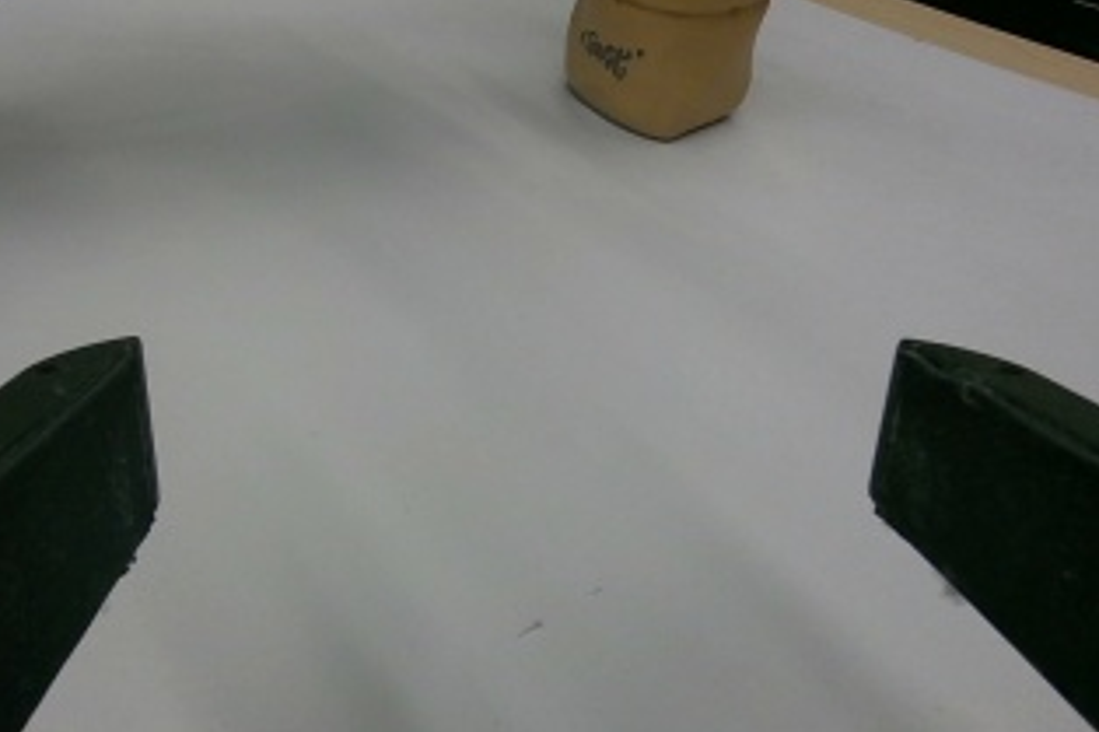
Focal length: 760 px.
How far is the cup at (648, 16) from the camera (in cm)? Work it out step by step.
True span ≈ 7.7 cm
Edges: (574, 8), (758, 29)
Span in the image = √((758 - 574)² + (29 - 8)²) = 185 px
Distance from the camera = focal length · true span / span in the image = 760 · 7.7 / 185 = 31.6 cm
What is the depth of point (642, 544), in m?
0.196
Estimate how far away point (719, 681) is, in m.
0.172
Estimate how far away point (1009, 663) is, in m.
0.173
